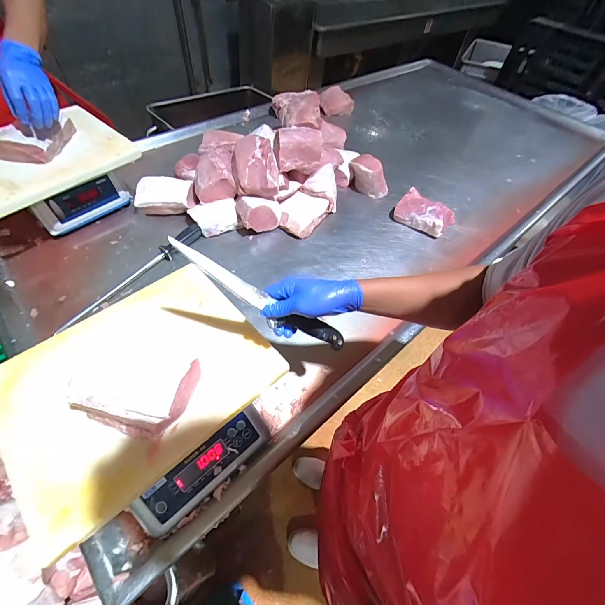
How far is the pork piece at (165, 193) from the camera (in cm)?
91.6
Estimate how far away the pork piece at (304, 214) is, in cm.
91.4
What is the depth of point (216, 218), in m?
0.828
